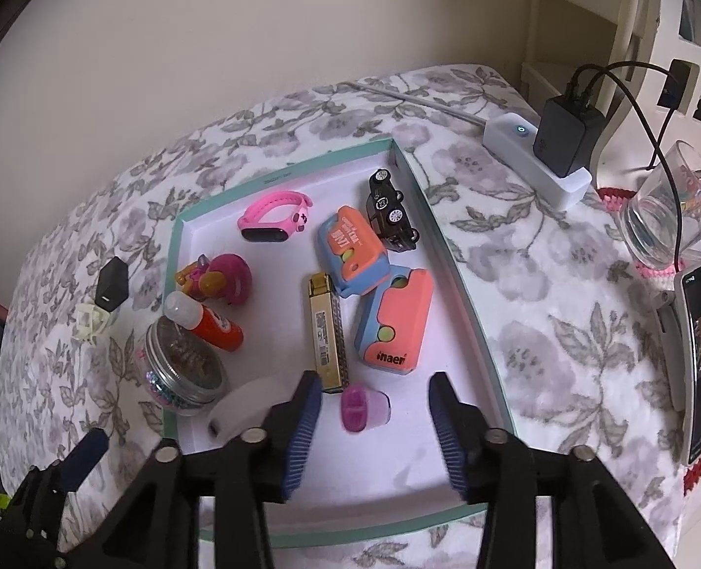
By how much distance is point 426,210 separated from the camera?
0.723ft

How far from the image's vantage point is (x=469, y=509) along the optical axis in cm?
12.5

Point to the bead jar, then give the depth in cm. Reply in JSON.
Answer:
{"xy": [184, 367], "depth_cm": 17.0}

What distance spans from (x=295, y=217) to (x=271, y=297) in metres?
0.070

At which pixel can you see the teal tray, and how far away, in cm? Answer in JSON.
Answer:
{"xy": [442, 313], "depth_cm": 20.4}

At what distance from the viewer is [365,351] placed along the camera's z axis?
0.183 metres

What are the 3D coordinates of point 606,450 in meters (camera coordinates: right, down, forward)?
(0.180, 0.116, 0.132)

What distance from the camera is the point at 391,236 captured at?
209 millimetres

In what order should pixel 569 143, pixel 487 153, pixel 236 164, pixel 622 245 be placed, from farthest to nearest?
pixel 236 164 → pixel 487 153 → pixel 622 245 → pixel 569 143

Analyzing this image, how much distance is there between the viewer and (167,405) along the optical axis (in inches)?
6.01

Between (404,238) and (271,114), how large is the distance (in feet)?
1.016

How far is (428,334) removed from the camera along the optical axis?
199mm

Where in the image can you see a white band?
(241,407)

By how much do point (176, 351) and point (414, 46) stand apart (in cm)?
49.9

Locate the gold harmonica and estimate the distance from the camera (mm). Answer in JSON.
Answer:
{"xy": [328, 330], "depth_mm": 192}

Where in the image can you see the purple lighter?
(364,410)

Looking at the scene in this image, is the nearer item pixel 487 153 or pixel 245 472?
pixel 245 472

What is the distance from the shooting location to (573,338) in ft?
0.576

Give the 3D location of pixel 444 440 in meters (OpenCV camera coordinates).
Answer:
(0.029, 0.050, 0.084)

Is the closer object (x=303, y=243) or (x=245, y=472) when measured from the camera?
(x=245, y=472)

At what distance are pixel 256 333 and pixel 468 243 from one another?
0.181 meters

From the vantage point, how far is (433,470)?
6.28 inches
